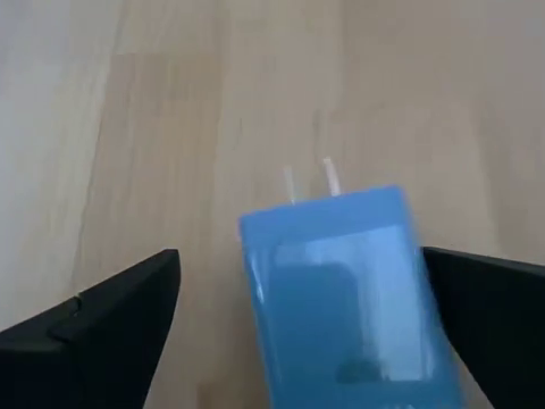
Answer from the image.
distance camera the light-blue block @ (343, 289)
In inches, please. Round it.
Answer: 4 inches
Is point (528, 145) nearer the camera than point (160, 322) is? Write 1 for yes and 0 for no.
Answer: 0
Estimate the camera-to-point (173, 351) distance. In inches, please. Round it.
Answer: 5 inches
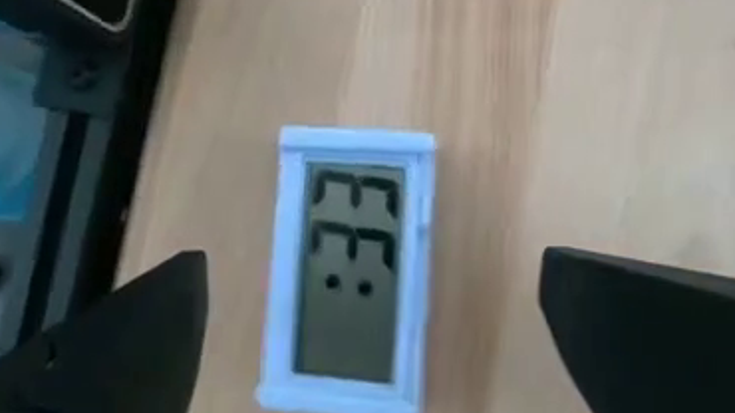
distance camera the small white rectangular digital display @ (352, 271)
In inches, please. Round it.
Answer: 6 inches
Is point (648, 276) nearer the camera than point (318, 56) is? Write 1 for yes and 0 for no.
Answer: 1
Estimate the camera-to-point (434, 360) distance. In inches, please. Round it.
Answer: 6 inches
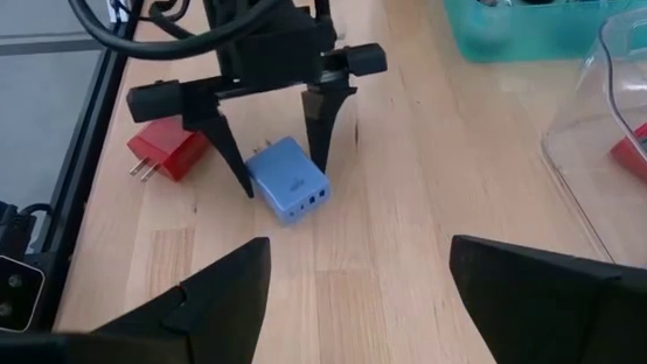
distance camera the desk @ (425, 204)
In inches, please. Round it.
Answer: 12 inches
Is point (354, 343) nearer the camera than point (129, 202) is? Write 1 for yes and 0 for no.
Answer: 1
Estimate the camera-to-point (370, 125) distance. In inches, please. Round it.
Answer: 14 inches
